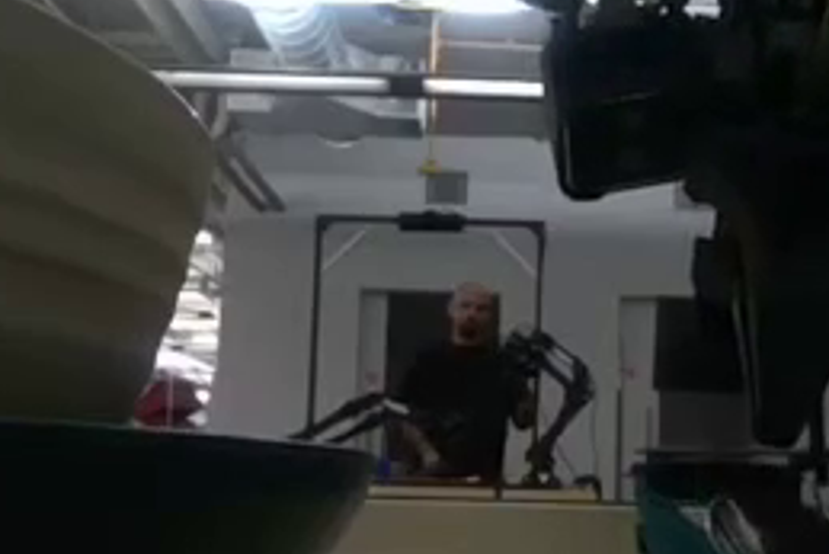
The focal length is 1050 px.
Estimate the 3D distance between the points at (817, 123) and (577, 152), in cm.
8.1
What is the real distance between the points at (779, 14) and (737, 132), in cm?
3.2
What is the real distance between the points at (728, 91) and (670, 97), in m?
0.019
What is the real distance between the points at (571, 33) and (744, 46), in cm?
5.2
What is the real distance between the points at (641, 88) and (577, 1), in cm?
3.1
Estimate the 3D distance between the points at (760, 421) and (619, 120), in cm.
10.4
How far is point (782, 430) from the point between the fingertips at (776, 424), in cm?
0.7
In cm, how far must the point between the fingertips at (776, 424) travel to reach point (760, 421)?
0.8
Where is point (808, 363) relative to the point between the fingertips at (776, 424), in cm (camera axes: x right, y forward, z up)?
0.7, -0.7, 1.6
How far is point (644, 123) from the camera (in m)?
0.327
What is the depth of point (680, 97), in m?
0.319
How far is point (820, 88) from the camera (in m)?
0.279
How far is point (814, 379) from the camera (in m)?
0.276
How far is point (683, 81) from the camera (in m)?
0.314
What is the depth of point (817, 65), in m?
0.272
